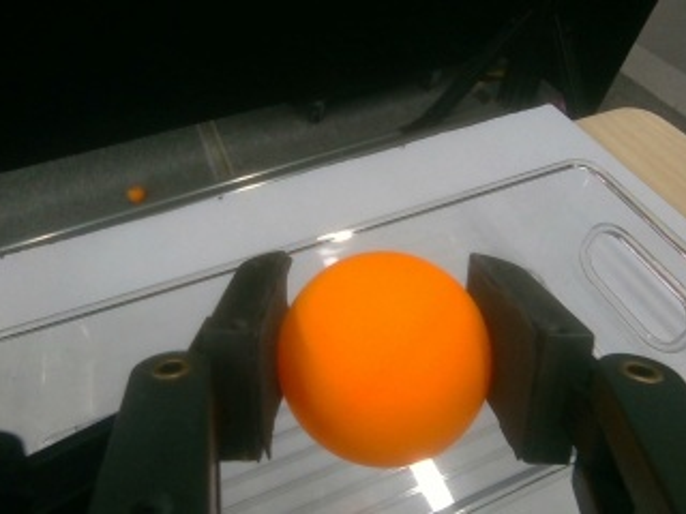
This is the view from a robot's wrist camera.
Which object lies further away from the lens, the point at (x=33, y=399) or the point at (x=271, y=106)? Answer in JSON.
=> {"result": "point at (x=271, y=106)"}
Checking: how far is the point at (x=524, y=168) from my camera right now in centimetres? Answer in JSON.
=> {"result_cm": 30.4}
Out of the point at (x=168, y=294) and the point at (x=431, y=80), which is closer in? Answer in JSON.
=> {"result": "point at (x=168, y=294)"}
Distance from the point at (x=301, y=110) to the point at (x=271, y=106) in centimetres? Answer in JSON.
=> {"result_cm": 10.1}
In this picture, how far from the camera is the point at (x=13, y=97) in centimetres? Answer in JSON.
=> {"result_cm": 101.2}
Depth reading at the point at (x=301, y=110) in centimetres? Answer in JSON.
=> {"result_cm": 138.7}
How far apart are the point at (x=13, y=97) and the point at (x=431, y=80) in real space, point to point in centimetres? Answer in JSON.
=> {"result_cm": 112.1}
